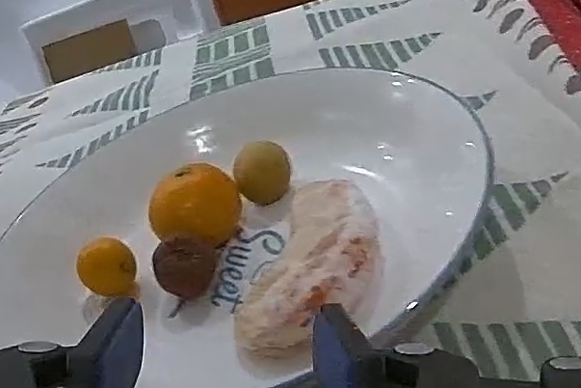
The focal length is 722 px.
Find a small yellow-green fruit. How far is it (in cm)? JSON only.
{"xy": [261, 172], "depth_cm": 31.0}
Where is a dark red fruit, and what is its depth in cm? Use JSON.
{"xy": [182, 264], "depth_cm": 27.0}
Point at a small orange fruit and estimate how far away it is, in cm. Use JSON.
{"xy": [107, 264], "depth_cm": 29.1}
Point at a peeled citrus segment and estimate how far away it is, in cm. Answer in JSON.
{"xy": [311, 268], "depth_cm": 24.1}
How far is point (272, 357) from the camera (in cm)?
23.5
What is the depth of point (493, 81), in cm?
34.0
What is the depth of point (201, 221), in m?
0.29
